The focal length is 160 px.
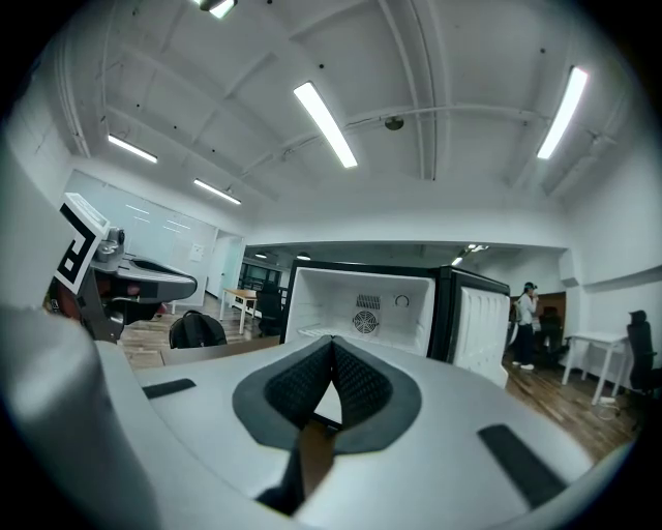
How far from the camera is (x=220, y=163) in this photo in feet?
8.472

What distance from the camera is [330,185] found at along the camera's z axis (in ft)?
10.939

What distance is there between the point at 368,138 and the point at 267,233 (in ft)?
11.012

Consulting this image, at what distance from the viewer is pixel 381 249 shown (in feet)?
13.484

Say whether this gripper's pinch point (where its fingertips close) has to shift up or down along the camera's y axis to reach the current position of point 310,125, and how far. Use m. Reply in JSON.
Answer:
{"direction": "up", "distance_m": 2.246}

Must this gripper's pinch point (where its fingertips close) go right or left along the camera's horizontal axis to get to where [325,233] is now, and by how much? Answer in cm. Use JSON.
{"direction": "left", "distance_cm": 18.1}

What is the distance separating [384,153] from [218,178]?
390.8 centimetres

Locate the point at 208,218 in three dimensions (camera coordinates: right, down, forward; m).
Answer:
(-3.219, -1.186, 3.274)

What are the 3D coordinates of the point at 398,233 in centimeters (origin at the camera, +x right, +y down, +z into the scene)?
(113.1, -55.8, 259.3)

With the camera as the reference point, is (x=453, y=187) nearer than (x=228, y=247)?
Yes

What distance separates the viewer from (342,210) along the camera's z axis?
3123 mm

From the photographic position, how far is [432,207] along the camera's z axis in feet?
7.781

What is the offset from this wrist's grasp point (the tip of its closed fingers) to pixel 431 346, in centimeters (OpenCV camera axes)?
(21.0, 11.6, 16.6)

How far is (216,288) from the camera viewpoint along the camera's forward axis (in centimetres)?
396.9

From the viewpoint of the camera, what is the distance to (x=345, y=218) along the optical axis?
3070mm

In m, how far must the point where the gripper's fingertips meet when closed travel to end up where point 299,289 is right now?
0.376

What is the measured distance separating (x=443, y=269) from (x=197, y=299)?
4.708m

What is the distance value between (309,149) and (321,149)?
0.706ft

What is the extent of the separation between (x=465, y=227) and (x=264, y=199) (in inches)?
193.27

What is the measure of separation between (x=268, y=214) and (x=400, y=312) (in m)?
4.555

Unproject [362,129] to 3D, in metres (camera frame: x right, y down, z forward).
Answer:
(0.354, -1.696, 1.578)

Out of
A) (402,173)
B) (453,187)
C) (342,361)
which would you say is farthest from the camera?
(402,173)

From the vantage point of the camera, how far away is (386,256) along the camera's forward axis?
13.263ft

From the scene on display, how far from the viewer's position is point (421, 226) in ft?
7.982

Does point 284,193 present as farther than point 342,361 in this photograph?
Yes

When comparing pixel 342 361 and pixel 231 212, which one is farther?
pixel 231 212

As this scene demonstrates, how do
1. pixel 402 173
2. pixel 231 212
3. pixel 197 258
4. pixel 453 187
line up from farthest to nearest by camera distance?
pixel 231 212 → pixel 197 258 → pixel 402 173 → pixel 453 187
